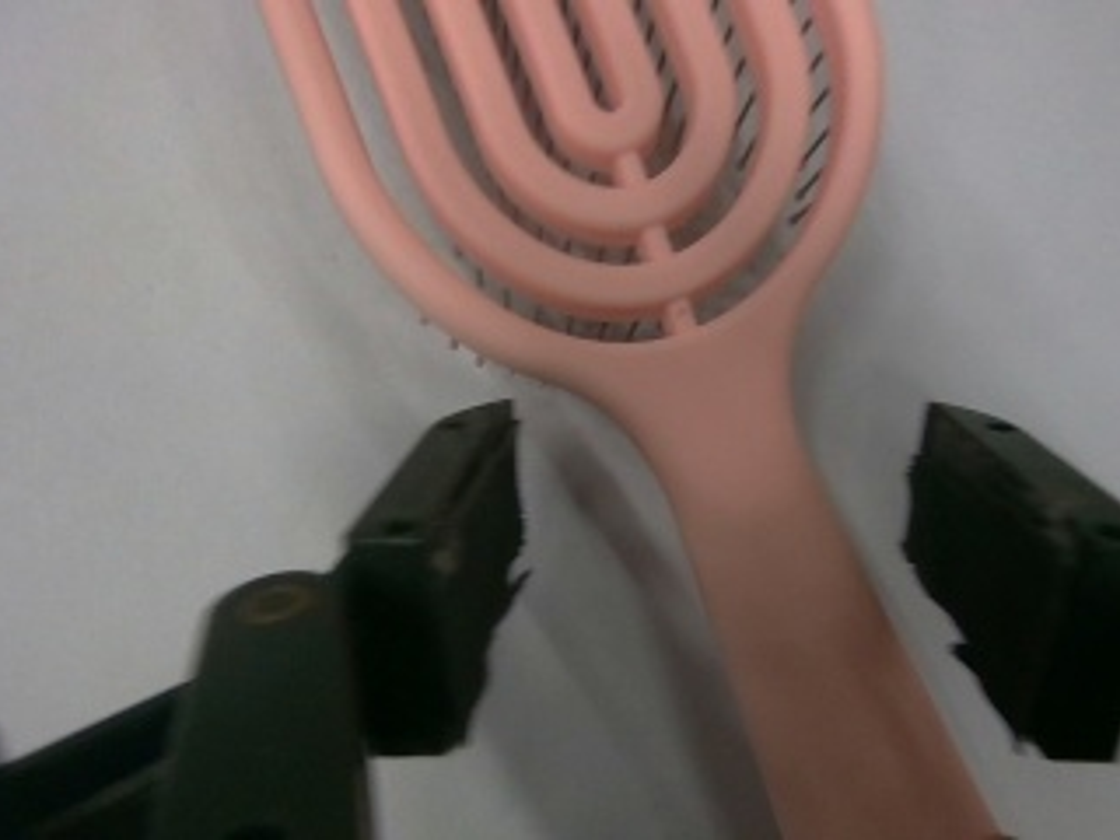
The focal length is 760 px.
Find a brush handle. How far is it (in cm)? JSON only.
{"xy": [855, 747], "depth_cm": 9.3}
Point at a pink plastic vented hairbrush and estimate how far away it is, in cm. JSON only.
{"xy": [638, 138], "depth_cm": 9.6}
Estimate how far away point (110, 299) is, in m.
0.11
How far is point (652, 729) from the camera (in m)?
0.12
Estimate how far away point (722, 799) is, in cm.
11.5
